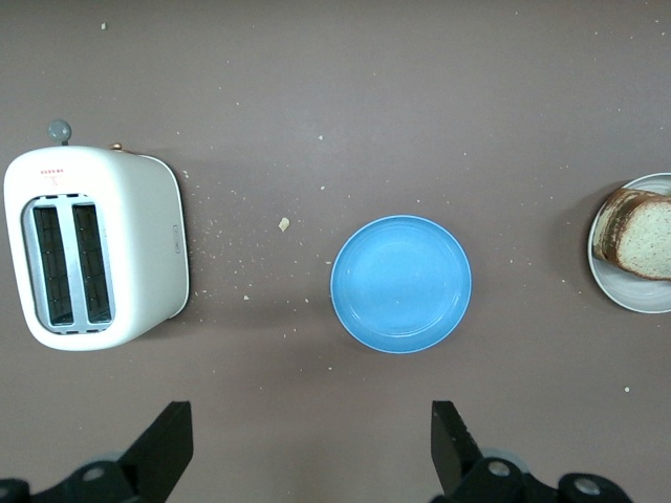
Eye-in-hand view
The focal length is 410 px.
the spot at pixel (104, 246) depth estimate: 16.7 in
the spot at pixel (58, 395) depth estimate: 24.2 in
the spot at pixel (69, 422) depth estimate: 24.4 in
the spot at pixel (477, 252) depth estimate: 23.2 in
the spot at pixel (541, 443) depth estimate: 24.6 in
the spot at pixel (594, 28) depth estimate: 21.6 in
